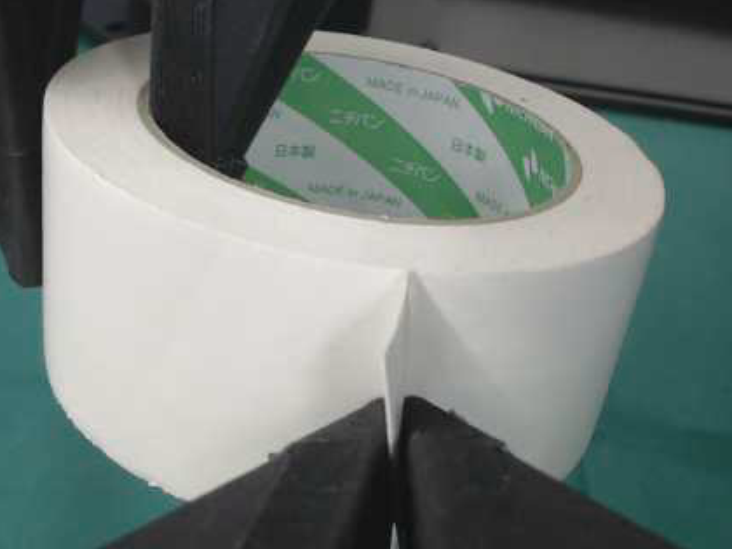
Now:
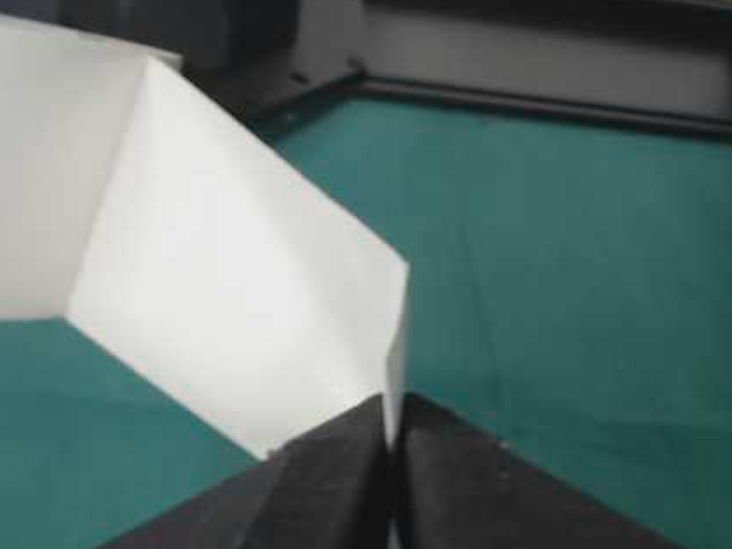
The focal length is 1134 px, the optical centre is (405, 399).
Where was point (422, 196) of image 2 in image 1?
hidden
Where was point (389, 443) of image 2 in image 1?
on the gripper
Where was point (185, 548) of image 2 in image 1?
on the gripper
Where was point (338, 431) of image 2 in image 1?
on the gripper
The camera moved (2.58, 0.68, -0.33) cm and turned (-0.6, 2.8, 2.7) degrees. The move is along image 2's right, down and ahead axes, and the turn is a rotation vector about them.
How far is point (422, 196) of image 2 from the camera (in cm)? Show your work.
Match in image 1: hidden, so can't triangulate
Depth by eye ≈ 43.8 cm
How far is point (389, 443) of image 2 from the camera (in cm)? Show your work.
Match in image 1: it moves with the camera, so can't triangulate
Depth by eye ≈ 13.8 cm
